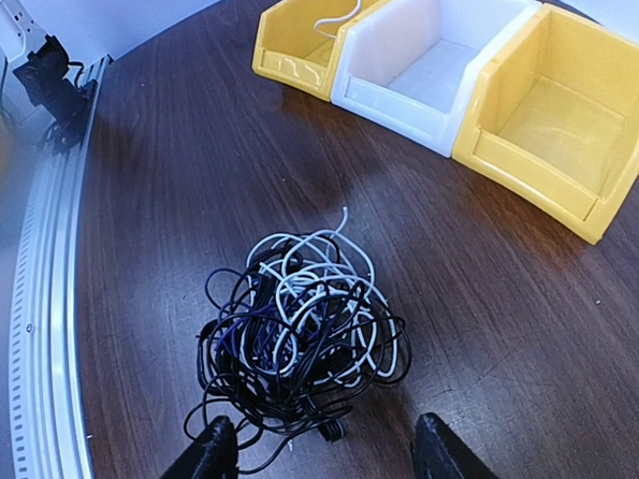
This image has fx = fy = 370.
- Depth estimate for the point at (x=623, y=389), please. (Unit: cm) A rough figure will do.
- About 16 centimeters
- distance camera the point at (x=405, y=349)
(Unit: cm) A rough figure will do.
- About 22 centimeters
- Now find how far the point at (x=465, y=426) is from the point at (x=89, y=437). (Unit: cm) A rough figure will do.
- About 29 centimeters
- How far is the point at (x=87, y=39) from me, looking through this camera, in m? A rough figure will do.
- About 0.59 meters
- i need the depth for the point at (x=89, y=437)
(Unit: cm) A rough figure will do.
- About 24 centimeters
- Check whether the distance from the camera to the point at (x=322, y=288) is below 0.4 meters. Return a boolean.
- True
